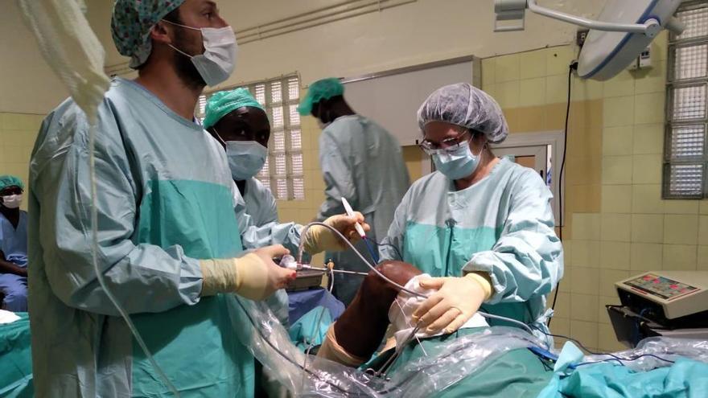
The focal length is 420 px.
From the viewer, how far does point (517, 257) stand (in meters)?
1.04

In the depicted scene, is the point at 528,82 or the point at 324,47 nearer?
the point at 528,82

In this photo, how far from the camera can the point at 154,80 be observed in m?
0.90

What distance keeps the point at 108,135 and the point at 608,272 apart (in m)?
2.43

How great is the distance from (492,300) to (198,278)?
0.68 m

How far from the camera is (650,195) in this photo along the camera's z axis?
84.8 inches

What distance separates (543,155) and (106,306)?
227 cm

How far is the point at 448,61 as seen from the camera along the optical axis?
2477 millimetres

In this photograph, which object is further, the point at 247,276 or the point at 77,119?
the point at 247,276

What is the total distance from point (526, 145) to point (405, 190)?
84cm

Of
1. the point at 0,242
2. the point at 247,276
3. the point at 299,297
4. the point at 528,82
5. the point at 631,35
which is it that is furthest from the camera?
the point at 0,242

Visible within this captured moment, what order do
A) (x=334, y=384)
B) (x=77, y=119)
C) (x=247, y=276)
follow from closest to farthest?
(x=77, y=119) → (x=247, y=276) → (x=334, y=384)

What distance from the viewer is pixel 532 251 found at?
41.4 inches

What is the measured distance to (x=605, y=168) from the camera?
224 centimetres

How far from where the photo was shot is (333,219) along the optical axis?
51.8 inches

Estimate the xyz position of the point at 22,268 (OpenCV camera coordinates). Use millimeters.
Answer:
(-2347, 495, 2984)

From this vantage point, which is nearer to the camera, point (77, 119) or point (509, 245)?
point (77, 119)

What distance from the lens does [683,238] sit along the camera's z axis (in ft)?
6.88

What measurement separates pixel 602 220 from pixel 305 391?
1.96 meters

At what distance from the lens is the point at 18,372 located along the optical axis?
157 centimetres

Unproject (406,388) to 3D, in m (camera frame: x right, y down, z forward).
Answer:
(0.12, 0.42, 0.94)

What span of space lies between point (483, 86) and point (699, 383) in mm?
2054

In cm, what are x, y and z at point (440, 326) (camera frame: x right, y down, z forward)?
(19, 28, 94)
